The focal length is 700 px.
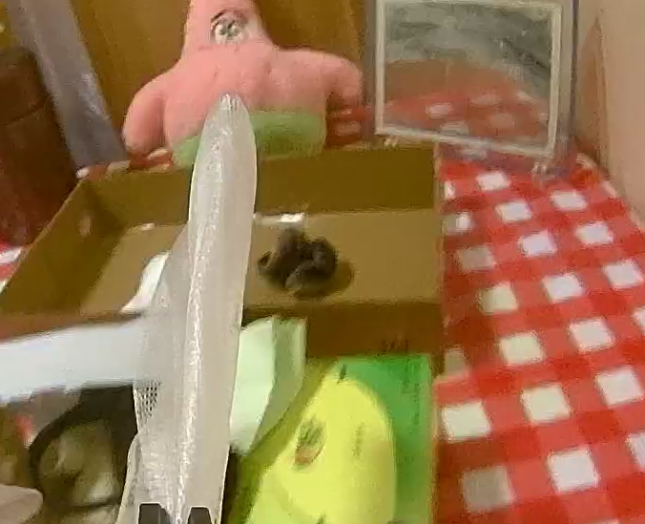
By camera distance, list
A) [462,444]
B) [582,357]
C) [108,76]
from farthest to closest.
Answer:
[108,76], [582,357], [462,444]

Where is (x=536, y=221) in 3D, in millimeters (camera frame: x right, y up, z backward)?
(187, 38, -601)

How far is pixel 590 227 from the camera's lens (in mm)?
582

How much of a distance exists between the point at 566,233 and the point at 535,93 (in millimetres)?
139

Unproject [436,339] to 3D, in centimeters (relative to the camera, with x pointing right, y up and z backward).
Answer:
(7.4, -4.8, -45.4)

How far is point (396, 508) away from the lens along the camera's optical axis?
0.294 metres

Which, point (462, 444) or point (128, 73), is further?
point (128, 73)

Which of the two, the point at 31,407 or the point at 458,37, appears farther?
the point at 458,37

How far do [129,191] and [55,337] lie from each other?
325mm

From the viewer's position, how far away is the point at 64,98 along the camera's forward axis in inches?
64.96

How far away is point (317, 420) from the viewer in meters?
0.341

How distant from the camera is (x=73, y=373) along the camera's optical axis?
34.3 cm

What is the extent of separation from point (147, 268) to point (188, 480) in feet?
1.569

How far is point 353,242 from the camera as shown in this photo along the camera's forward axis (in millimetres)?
611

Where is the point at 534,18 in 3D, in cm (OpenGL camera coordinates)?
(20.1, 22.3, -60.9)

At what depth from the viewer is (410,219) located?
629mm

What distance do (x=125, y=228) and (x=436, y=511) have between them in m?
0.438

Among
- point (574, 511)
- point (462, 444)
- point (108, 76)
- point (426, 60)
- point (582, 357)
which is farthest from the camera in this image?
point (108, 76)

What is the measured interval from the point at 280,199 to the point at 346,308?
23.3 centimetres

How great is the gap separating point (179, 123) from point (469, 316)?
34.1cm

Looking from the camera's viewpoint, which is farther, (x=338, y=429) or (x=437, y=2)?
(x=437, y=2)

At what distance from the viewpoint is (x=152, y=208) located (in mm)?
675

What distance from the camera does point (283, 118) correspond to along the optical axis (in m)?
0.672
